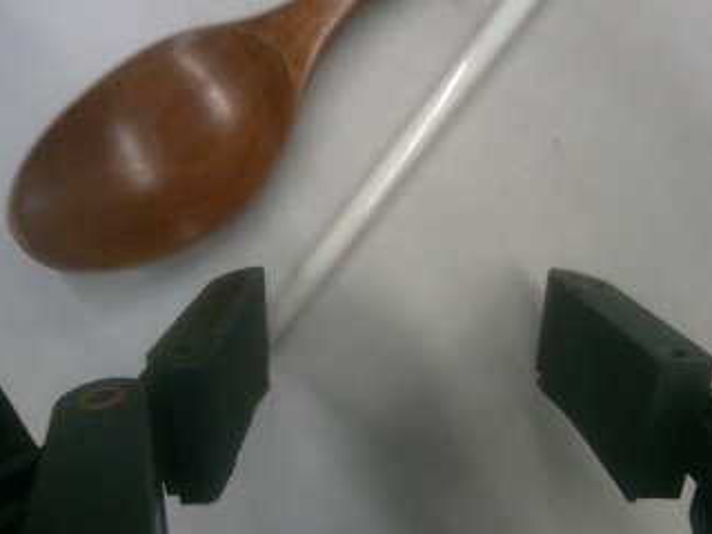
If you stretched a string from the thin white chopstick-like rod @ [394, 167] straight to the brown wooden spoon @ [150, 161], how long would it be? I need it in millimetres. Reply in plain English.
Answer: It comes to 52 mm.
If you stretched a string from point [561, 223] straight to point [337, 196], how long would it be? I need it in millimetres. Reply in plain English.
Answer: It comes to 51 mm.
If you stretched a string from point [568, 299] straight to point [294, 486], how long would it be? I need it in millimetres. Reply in plain English.
Answer: It comes to 73 mm.
If you stretched a string from point [512, 216] straight to point [241, 254], how long would it be? I need it in millimetres. Reply in plain English.
Answer: It comes to 63 mm.
Depth reading at the thin white chopstick-like rod @ [394, 167]? I need it in millimetres. Reply in plain English.
Answer: Close to 111 mm.
Say whether point [568, 299] sits closer to the lens than point [599, 481] does. Return a boolean.
Answer: True
how about point [561, 223], is it farther than 40 mm from the camera
Return a boolean.
Answer: True
Find the depth of the brown wooden spoon @ [150, 161]. I need it in millimetres. Reply in plain English.
Answer: 97 mm from the camera.
